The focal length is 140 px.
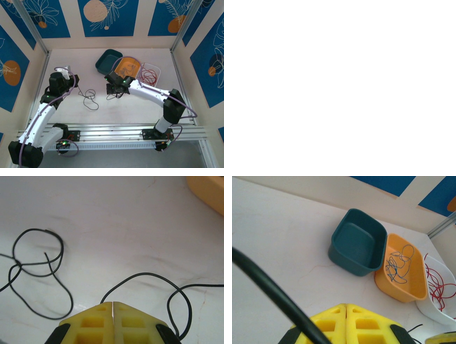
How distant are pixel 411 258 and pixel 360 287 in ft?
0.93

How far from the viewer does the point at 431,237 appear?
84.3 centimetres

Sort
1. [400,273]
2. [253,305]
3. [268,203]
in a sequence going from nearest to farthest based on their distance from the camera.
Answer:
[253,305]
[268,203]
[400,273]

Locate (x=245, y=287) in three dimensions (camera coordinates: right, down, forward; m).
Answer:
(-0.201, 0.055, 0.277)

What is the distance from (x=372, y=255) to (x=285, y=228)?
11.60 inches

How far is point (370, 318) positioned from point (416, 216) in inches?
30.52

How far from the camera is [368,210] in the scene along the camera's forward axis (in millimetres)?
625

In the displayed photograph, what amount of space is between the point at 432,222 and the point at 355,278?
0.64 m

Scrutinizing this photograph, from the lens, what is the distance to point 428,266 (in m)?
0.58

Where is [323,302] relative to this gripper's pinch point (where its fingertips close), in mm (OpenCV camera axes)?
(-52, 68, 235)

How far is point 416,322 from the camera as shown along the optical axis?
41.8 cm

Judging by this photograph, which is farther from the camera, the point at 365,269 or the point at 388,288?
the point at 388,288

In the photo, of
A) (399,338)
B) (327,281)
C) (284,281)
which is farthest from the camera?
(327,281)

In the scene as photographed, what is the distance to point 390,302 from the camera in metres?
0.42

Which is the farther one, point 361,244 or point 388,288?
point 361,244

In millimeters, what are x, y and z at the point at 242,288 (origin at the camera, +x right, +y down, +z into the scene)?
(-205, 58, 273)

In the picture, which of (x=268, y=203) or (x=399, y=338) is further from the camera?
(x=268, y=203)

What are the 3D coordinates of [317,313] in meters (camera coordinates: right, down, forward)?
(-0.061, 0.121, 0.310)

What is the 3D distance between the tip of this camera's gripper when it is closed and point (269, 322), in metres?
0.24

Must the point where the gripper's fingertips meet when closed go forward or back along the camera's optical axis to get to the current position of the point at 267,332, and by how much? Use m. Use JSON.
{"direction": "forward", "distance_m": 0.159}

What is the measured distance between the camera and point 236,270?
0.29 m

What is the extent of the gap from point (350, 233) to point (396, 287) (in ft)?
0.82

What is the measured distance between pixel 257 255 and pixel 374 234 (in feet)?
1.31

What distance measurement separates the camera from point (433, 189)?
58.4cm

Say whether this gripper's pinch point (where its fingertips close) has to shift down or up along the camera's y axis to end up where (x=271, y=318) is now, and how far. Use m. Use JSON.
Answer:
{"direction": "down", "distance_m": 0.080}

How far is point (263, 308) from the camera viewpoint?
0.27 metres

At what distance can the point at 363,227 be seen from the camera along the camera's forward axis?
54.1 cm
